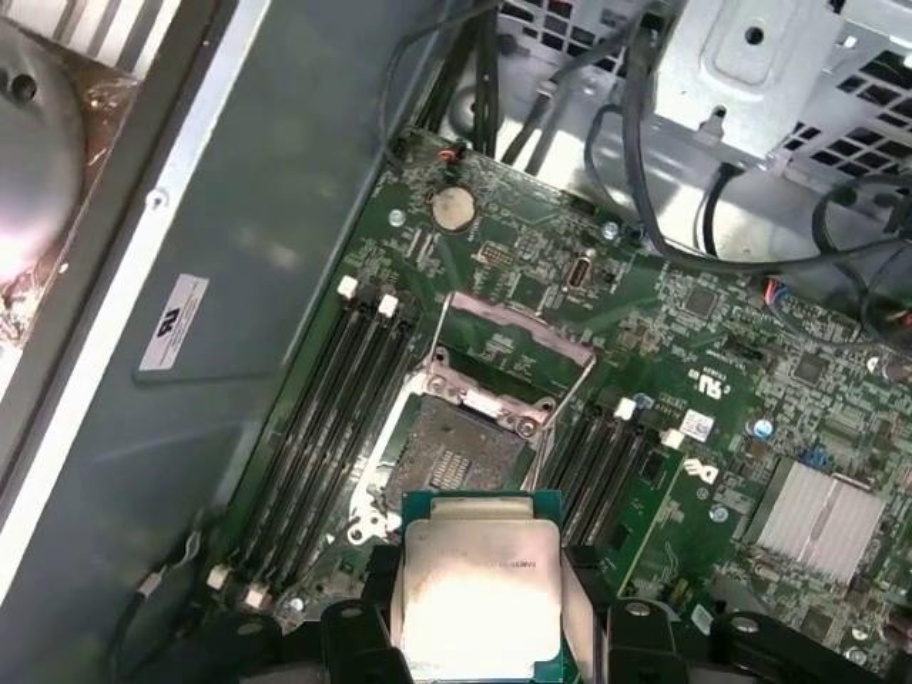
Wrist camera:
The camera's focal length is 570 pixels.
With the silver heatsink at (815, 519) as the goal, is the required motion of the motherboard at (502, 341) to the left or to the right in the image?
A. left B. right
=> B
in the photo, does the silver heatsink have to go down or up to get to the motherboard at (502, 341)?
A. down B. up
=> B
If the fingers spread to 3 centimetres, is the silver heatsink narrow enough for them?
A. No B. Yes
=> A
